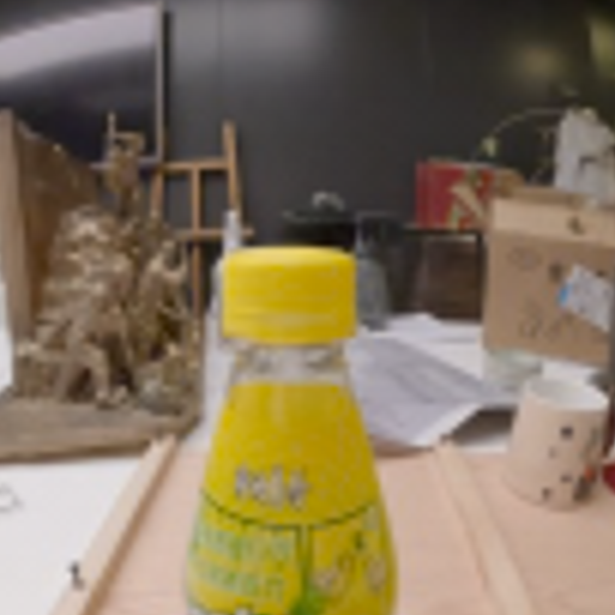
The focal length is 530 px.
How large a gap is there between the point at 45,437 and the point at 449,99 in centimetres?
256.9

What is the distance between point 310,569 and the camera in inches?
4.38

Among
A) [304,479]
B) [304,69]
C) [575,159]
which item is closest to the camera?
[304,479]

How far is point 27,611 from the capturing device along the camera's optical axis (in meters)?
0.270

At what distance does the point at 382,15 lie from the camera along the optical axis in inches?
94.85

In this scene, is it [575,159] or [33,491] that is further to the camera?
[575,159]

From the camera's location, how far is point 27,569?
1.030 ft

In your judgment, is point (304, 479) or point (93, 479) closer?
point (304, 479)

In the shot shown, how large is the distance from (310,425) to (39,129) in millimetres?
2760

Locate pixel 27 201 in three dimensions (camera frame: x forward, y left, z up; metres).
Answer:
(0.581, 0.339, 0.149)

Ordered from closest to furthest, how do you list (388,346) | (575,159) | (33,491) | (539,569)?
(539,569) < (33,491) < (388,346) < (575,159)

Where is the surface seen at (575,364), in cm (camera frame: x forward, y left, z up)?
(84.4, -47.3, -7.8)

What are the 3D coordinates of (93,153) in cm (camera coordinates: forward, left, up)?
(237.6, 101.8, 80.5)

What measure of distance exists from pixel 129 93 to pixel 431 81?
146.8 centimetres

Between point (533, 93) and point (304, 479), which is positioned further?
point (533, 93)

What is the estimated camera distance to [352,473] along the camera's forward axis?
120 millimetres

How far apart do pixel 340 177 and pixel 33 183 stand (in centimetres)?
205.5

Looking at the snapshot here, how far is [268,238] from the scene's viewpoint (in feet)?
8.417

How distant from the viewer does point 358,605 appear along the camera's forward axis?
11.6 centimetres

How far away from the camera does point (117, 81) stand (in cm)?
231.6

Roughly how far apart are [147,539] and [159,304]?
0.441 m

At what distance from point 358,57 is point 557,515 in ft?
8.261

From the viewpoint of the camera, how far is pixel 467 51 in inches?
96.99
